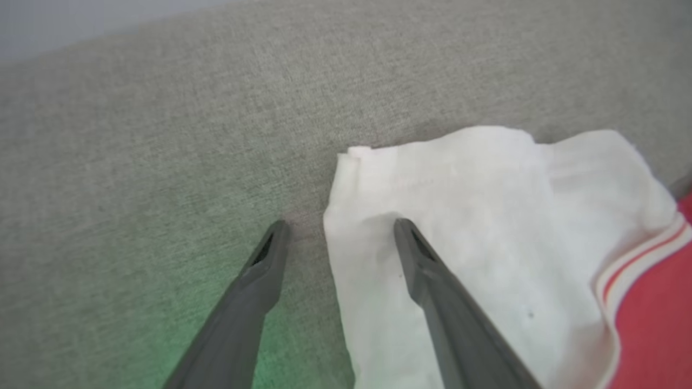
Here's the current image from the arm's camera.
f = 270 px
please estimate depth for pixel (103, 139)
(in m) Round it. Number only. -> 0.13
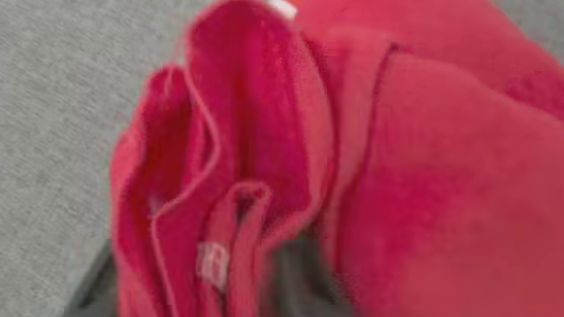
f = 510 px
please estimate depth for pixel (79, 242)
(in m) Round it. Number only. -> 0.13
